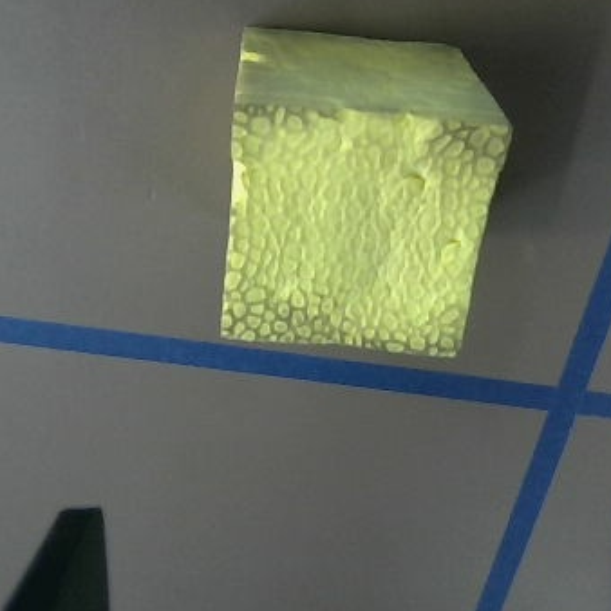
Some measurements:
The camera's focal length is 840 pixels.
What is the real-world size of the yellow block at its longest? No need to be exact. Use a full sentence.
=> Measured along its longest side, the yellow block is about 8cm.
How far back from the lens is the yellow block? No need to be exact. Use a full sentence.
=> The camera sees the yellow block at a depth of 18cm.
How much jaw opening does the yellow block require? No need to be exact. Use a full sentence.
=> The yellow block is roughly 6cm across.
